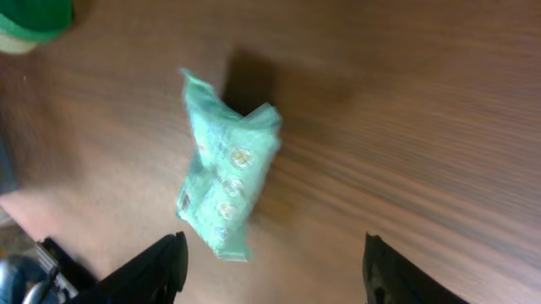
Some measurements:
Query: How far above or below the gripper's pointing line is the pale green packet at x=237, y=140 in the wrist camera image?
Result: up 1.8 cm
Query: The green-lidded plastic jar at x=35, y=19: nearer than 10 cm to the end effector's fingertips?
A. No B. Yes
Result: A. No
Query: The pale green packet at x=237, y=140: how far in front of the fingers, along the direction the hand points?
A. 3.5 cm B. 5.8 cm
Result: B. 5.8 cm
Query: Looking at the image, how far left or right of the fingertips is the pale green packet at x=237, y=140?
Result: left 1.6 cm
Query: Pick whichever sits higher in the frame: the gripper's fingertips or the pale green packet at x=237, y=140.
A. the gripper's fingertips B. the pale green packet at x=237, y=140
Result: B. the pale green packet at x=237, y=140
